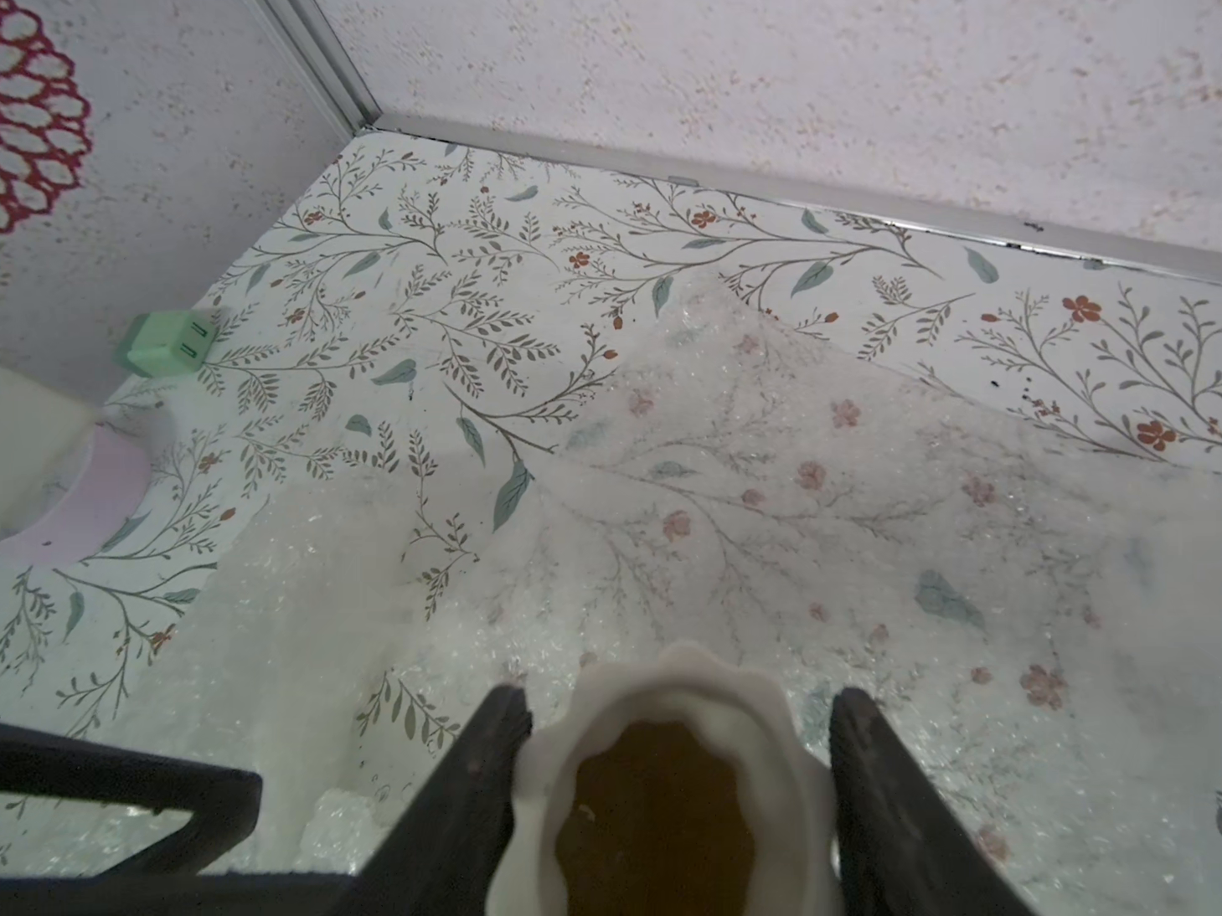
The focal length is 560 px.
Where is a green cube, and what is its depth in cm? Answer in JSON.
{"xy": [167, 339], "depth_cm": 39.7}
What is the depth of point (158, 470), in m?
0.375
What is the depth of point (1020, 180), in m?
0.369
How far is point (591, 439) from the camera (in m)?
0.330
